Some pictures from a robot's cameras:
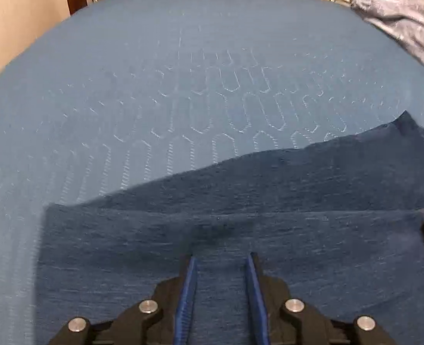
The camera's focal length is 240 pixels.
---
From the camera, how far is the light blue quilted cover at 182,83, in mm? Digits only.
281
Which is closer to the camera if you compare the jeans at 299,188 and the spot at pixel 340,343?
spot at pixel 340,343
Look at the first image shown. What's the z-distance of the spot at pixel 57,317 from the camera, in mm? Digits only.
116
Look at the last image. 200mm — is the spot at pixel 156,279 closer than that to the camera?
yes
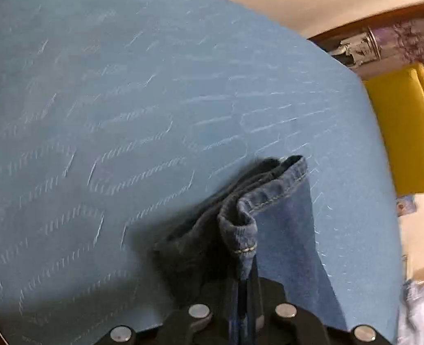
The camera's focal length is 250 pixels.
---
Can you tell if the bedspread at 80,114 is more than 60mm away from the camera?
yes
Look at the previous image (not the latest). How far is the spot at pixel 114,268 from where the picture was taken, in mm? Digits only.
139
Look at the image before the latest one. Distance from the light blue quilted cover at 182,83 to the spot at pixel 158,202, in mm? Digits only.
171
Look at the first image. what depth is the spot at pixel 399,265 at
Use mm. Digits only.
135
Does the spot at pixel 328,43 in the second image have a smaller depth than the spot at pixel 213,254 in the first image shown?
no
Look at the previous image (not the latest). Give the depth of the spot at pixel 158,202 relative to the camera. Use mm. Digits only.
172
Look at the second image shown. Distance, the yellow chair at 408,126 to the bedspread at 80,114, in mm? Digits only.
1694
